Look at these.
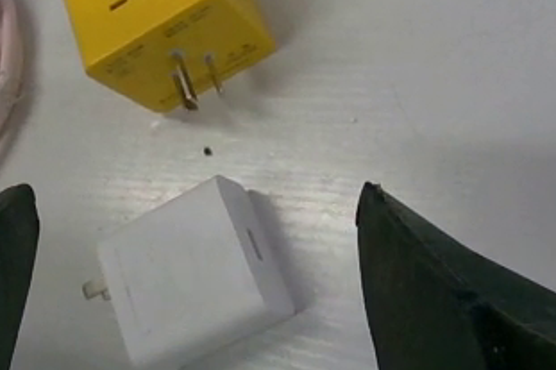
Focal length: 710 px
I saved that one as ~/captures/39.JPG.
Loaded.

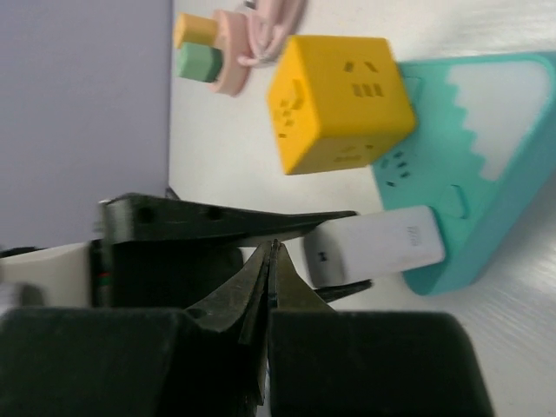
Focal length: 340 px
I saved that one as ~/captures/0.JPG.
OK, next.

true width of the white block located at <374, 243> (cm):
3
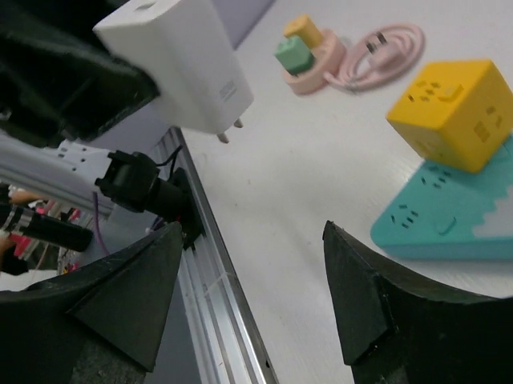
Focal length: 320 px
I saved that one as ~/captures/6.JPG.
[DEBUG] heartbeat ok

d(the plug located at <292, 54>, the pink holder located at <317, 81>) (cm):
5
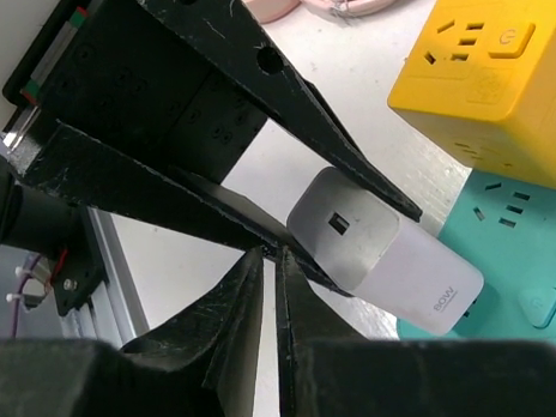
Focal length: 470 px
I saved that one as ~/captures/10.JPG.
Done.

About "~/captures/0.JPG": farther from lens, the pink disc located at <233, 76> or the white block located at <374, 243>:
pink disc
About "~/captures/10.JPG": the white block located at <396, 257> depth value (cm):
15
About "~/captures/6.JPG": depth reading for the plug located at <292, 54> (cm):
44
